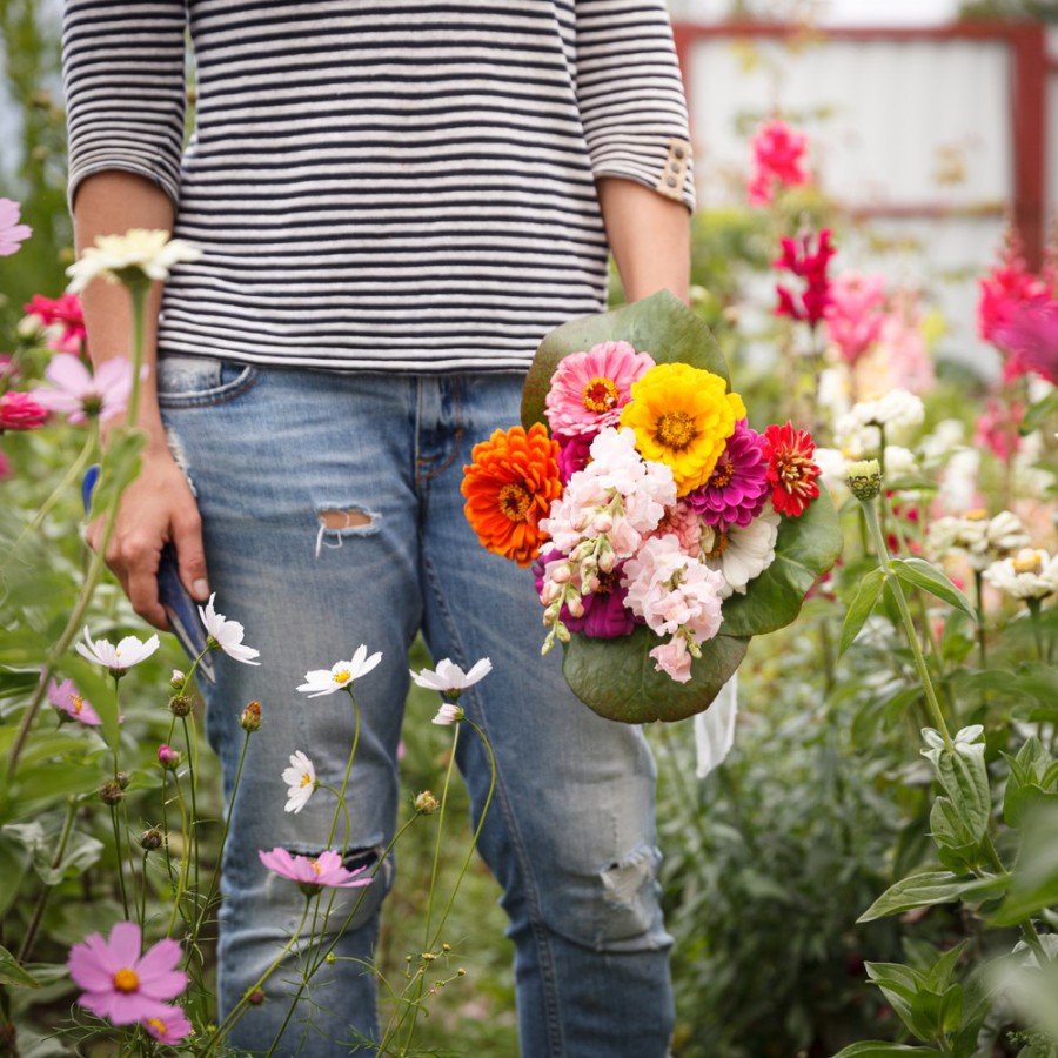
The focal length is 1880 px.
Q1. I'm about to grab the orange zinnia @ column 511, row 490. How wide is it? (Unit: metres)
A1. roughly 0.106 m

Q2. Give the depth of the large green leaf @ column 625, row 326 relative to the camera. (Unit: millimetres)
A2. roughly 1611 mm

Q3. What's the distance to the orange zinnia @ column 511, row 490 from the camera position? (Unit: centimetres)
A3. roughly 153.0 cm

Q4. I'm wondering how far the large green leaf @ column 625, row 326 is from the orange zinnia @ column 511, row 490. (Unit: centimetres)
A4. roughly 19.0 cm

